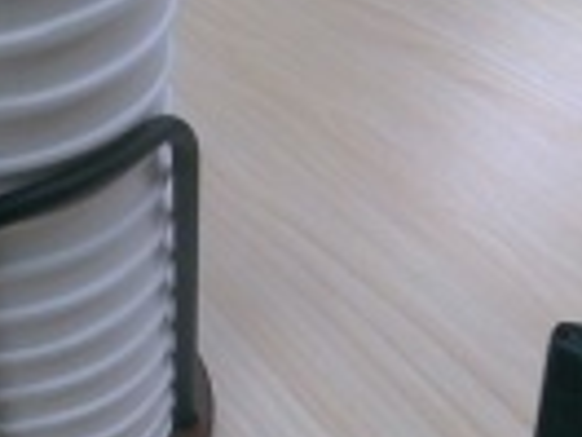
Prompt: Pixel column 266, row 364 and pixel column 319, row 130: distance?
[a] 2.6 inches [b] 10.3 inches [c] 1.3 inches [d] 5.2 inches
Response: [d] 5.2 inches

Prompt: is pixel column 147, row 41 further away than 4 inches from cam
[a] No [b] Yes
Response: [b] Yes

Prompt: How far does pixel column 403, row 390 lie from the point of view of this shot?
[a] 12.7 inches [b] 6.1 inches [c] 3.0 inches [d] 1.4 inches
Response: [a] 12.7 inches

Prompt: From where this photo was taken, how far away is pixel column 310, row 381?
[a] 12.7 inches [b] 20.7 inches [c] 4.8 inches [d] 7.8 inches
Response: [a] 12.7 inches

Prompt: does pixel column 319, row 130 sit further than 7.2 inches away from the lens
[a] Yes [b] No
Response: [a] Yes

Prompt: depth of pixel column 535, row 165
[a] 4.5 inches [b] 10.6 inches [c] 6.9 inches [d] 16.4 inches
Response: [d] 16.4 inches

